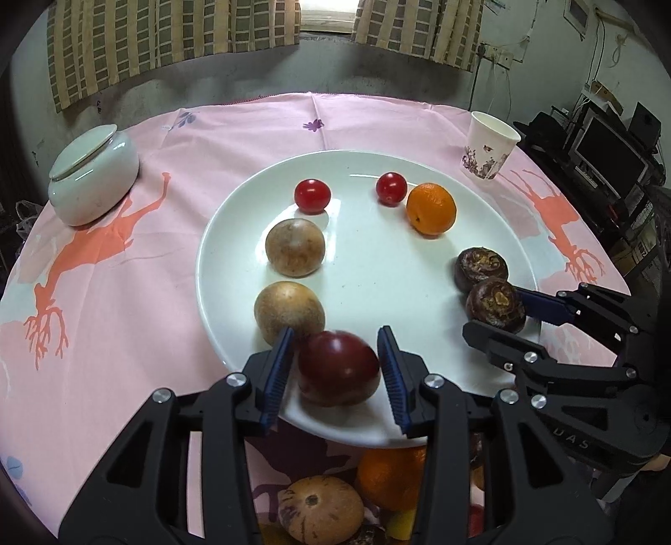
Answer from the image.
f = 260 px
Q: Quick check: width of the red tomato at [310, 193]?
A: 0.031 metres
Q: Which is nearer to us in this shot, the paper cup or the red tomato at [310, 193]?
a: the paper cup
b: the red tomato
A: b
